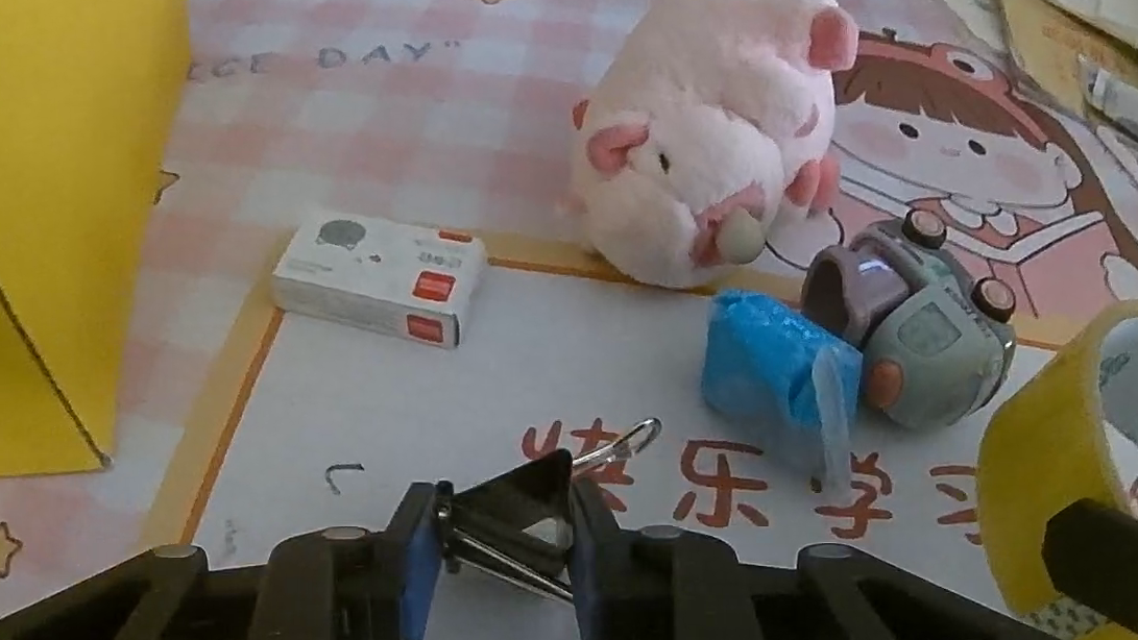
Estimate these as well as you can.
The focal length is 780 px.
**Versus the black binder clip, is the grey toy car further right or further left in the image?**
Right

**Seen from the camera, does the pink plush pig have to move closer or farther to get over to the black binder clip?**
Closer

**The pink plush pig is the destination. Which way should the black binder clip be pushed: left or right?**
Right

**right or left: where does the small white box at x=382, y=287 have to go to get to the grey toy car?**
Right

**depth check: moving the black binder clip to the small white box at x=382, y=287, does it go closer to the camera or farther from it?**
Farther

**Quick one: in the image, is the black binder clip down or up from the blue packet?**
Down

